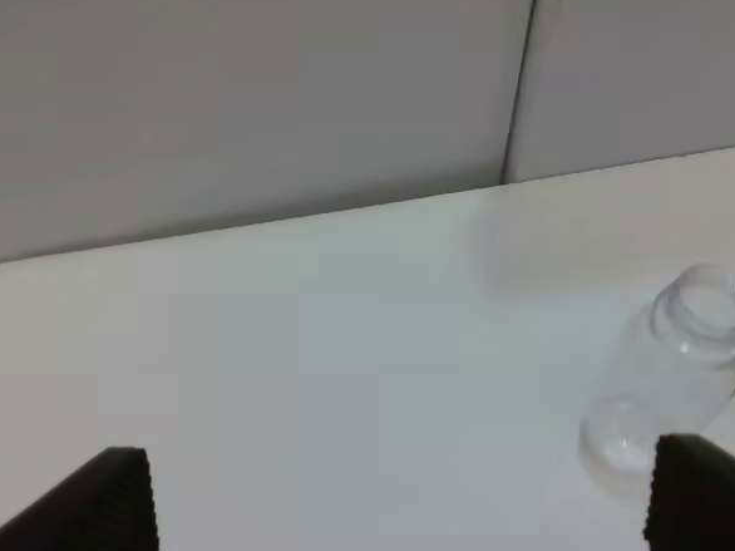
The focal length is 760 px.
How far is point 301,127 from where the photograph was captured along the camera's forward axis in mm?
522

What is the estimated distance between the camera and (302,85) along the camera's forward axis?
0.498 meters

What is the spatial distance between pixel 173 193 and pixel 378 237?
0.483 ft

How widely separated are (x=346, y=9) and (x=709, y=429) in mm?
324

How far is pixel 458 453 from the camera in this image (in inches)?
16.86

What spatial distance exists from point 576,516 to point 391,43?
0.993 feet

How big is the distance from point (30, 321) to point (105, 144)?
0.398ft

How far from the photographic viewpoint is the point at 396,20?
1.558 feet

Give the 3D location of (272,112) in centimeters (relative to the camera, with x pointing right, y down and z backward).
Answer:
(-6.3, -10.8, -50.8)

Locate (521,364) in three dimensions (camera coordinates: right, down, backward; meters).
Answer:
(0.093, 0.054, -0.462)

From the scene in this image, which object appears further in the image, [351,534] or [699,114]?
[699,114]

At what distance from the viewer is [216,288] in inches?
19.60

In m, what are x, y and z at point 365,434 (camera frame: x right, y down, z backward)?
(-0.001, 0.091, -0.435)

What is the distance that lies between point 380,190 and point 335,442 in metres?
0.218

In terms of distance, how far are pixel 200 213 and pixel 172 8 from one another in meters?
0.163

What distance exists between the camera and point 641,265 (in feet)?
1.673

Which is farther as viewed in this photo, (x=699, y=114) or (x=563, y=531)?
(x=699, y=114)

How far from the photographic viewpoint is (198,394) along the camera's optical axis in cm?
45.2

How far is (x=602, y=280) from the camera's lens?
0.499 metres

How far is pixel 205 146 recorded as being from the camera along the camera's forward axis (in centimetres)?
51.4
